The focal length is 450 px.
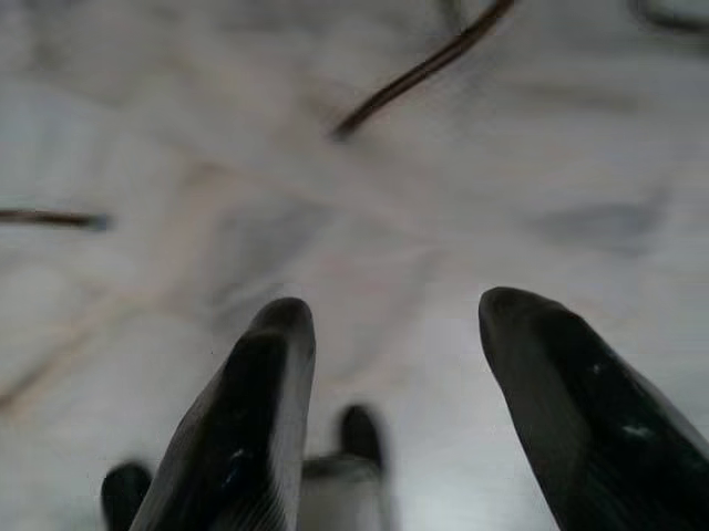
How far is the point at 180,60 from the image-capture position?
2.763 feet

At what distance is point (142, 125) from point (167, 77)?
0.103m

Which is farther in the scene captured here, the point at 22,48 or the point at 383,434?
the point at 22,48

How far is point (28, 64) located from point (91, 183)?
28.6 cm

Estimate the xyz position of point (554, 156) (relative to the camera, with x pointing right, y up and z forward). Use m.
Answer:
(0.350, 0.188, 0.787)

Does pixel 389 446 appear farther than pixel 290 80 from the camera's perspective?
No

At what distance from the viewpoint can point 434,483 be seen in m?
0.610

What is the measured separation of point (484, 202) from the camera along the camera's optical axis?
0.767 m

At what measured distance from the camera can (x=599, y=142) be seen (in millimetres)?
791

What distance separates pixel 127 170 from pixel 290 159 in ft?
0.978

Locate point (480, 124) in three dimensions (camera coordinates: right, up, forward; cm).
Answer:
(22.0, 24.6, 79.2)

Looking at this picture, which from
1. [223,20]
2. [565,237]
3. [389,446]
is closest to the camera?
[389,446]

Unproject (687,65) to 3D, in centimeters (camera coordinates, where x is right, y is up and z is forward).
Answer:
(59.8, 35.7, 80.7)

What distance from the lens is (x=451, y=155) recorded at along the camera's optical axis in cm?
78.1

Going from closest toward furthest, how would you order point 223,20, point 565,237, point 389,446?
point 389,446 → point 565,237 → point 223,20

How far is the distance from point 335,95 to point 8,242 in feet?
2.101

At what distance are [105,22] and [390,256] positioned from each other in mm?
722

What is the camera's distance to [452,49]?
2.151 ft

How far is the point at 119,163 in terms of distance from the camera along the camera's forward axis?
31.95 inches

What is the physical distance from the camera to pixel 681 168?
2.553ft

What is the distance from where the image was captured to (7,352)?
0.757 m

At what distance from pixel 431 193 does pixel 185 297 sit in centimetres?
45.4
